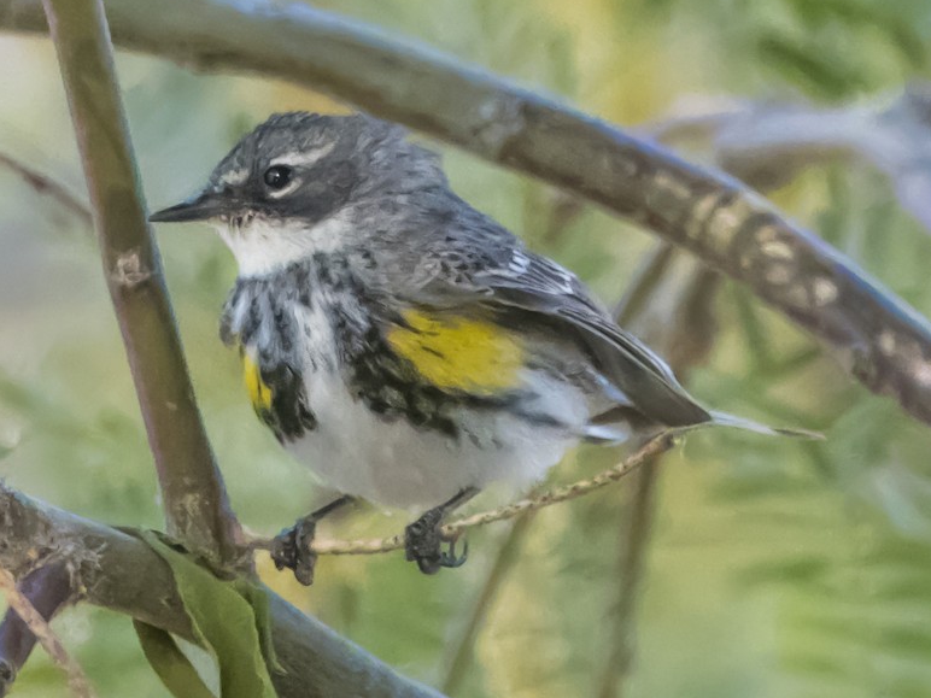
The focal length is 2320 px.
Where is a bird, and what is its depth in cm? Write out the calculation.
Pixel: (411, 333)
Edge pixels: (211, 176), (767, 428)
Size in the image = sqrt((767 - 211)^2 + (428 - 176)^2) = 610 px
Physical size ≈ 10.3 cm
Distance from the camera = focal length * physical size / size in the image = 2320 * 10.3 / 610 = 39.2 cm
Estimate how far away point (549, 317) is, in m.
0.40
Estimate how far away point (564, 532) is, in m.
0.44
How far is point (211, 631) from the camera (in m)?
0.27
